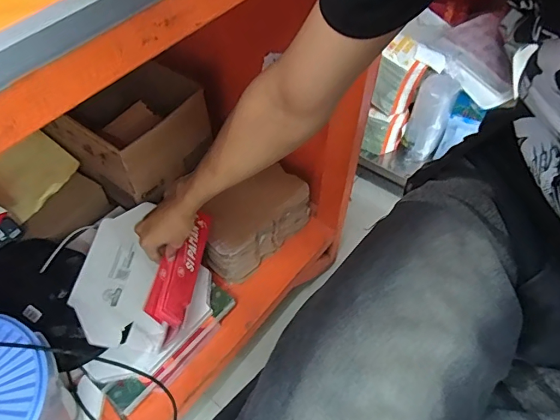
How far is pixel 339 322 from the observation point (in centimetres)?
25.9

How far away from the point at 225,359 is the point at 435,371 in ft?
2.038

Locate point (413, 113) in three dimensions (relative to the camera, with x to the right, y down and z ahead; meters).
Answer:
(0.343, -0.246, 1.144)

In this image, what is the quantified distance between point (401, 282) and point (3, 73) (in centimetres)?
26.6

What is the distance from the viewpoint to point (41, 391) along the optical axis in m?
0.528

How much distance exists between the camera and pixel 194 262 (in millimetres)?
740

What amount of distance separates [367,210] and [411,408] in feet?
3.598

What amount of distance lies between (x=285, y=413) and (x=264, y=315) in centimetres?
65.5

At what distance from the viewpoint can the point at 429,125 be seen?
1106 mm

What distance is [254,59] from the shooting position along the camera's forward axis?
2.652 ft

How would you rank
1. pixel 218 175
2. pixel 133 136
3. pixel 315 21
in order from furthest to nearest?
pixel 133 136
pixel 218 175
pixel 315 21

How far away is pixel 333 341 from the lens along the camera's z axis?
0.803ft

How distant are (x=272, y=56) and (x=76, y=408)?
2.347ft

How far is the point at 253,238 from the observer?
0.848 meters

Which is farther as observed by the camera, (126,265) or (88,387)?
(126,265)

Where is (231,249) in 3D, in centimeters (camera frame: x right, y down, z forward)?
(-9.4, 7.8, 82.5)

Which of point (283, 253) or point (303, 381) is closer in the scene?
point (303, 381)

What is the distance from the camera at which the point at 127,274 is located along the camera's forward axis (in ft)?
2.675

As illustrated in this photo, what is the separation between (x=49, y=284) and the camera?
78.0 centimetres

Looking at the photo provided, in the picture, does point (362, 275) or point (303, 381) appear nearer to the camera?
point (303, 381)

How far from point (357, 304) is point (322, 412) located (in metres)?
0.080

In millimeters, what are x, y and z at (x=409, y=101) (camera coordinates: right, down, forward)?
(325, -270, 1123)

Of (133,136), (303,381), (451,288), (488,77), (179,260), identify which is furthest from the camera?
(488,77)
